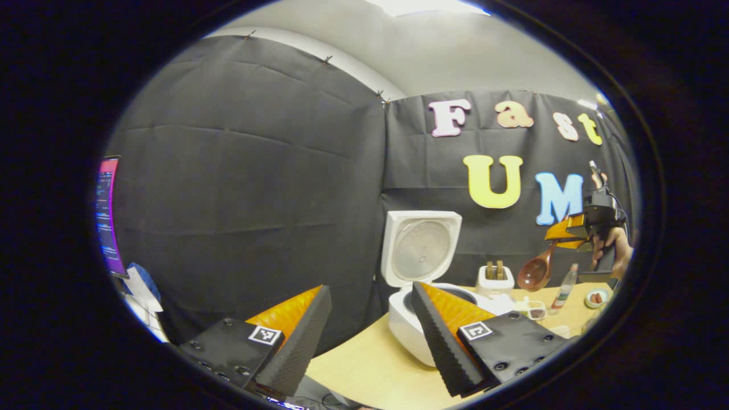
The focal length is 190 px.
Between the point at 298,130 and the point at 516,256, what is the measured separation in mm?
1347

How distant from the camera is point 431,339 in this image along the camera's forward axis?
8.0 centimetres

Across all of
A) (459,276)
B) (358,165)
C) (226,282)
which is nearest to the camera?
(226,282)

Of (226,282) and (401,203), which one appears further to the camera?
(401,203)

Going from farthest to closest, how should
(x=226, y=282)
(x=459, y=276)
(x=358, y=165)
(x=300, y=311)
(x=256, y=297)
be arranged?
(x=358, y=165), (x=459, y=276), (x=256, y=297), (x=226, y=282), (x=300, y=311)

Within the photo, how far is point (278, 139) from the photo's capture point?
0.69 meters

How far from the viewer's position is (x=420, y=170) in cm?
110.8

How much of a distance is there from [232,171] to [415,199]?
39.18 inches

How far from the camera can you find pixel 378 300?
1.20 m

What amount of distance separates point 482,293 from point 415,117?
4.212 ft

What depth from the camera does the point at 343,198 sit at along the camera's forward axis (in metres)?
1.01

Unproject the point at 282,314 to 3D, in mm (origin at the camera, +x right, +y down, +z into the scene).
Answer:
(-57, 81, 92)

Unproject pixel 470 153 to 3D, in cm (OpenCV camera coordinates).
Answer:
(61.5, -36.4, 91.1)

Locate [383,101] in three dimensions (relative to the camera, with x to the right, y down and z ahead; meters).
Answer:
(0.137, -1.039, 1.323)

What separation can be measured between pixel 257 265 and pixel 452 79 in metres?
3.58

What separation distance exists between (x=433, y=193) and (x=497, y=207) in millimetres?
398

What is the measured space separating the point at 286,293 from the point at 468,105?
167.2 cm

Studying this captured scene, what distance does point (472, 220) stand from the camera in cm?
88.3

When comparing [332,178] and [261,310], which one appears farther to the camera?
[332,178]

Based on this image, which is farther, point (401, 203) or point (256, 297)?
point (401, 203)

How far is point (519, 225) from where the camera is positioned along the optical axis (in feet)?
2.33

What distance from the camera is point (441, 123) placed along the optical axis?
3.413 feet

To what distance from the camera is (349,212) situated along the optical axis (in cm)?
104.5
